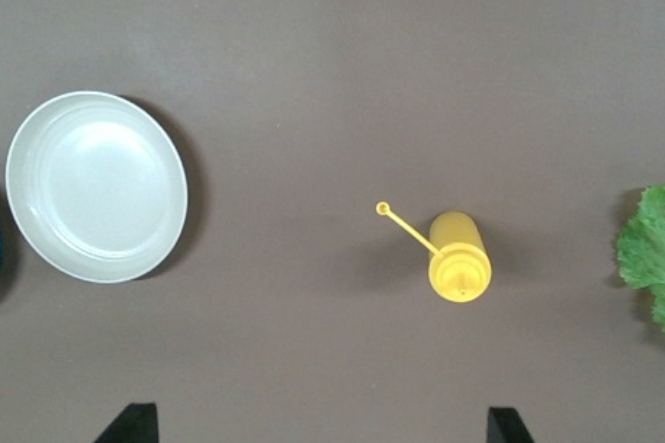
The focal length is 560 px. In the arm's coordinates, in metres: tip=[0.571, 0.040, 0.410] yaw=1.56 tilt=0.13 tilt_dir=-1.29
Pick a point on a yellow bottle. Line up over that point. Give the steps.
Yellow bottle: pixel (459, 265)
Going straight down, the gripper lands at: (400, 212)
Offset right in the image ≈ 0.052 m
Offset up in the image ≈ -0.017 m
Image right, in the arm's axes = (cos(yaw), sin(yaw)) = (cos(1.56), sin(1.56)) = (0.011, 1.000)
Image up, in the arm's axes = (-sin(yaw), cos(yaw)) = (-1.000, 0.011)
Move = offset right * image right + offset up * image up = 0.052 * (0.011, 1.000) + (-0.017) * (-1.000, 0.011) = (0.018, 0.052) m
Goal = tip + move = (0.571, 0.040) + (0.018, 0.052) = (0.589, 0.092) m
Distance to move = sqrt(0.018^2 + 0.052^2) = 0.055 m
Already lined up (within 0.02 m)? 0.055 >= 0.02, so no
